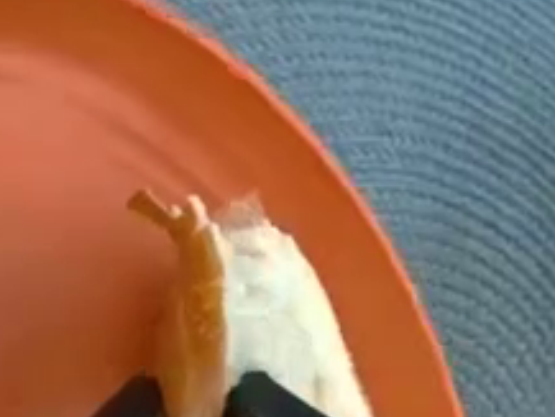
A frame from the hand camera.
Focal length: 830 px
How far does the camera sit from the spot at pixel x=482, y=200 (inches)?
9.7 inches
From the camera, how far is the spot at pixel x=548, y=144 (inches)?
10.6 inches
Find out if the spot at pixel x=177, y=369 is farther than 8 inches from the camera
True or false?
false
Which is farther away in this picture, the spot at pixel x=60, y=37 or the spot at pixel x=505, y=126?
the spot at pixel x=505, y=126
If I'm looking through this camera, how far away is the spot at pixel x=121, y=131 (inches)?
6.7 inches
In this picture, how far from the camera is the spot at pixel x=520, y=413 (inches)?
9.0 inches
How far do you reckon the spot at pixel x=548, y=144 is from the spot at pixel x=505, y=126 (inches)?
0.7 inches
